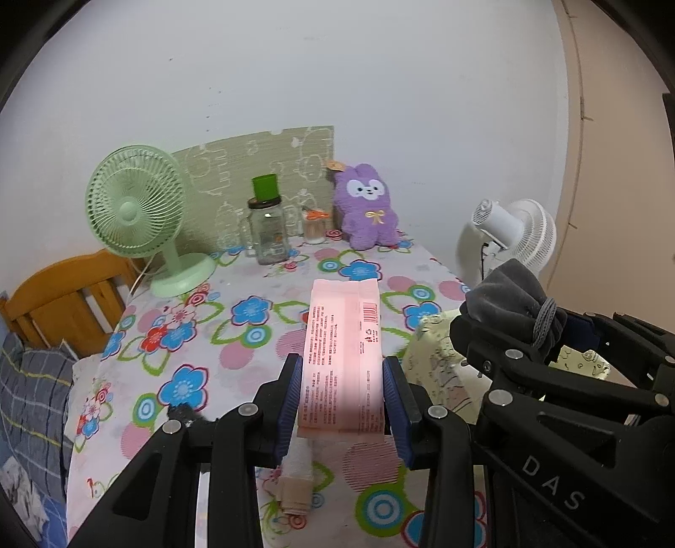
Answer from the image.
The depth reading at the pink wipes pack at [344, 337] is 12.8 cm.
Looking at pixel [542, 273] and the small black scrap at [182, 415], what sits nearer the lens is the small black scrap at [182, 415].
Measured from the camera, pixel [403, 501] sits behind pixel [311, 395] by 6.9 cm.
